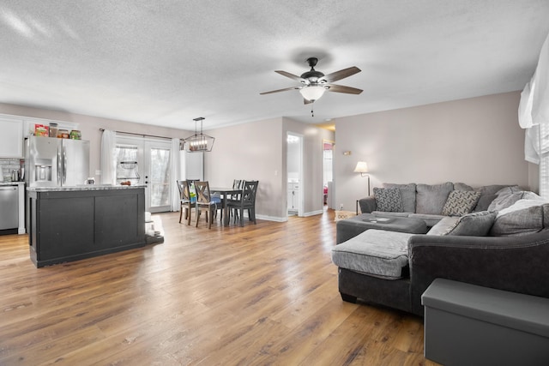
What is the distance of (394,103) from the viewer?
17.1 feet

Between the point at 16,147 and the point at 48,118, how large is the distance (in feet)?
2.79

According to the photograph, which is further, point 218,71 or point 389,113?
point 389,113

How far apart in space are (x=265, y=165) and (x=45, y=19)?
4873 millimetres

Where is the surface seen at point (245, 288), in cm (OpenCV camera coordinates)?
(-27, 101, 263)

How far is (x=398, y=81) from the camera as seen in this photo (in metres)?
3.99

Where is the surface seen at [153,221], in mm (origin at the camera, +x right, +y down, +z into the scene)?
(-2095, 666, 4762)

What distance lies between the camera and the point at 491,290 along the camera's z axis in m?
1.60

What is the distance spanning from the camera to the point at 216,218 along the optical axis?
6766mm

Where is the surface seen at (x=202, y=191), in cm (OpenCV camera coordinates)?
(-148, 17, 562)

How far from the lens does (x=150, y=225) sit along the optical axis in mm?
4508

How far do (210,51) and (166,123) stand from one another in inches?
186

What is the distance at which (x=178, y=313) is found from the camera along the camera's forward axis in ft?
7.03

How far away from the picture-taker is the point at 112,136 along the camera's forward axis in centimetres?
655

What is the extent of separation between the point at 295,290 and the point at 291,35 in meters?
2.44

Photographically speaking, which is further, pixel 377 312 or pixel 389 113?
pixel 389 113

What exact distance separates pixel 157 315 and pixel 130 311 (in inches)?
9.2

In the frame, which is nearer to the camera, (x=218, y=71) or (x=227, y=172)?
(x=218, y=71)

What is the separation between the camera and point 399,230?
3311mm

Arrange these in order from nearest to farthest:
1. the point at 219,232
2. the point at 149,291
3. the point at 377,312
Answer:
the point at 377,312, the point at 149,291, the point at 219,232

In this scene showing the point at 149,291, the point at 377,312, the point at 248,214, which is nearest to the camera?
the point at 377,312

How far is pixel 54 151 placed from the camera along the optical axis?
533 centimetres

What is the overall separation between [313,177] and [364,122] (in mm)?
2096
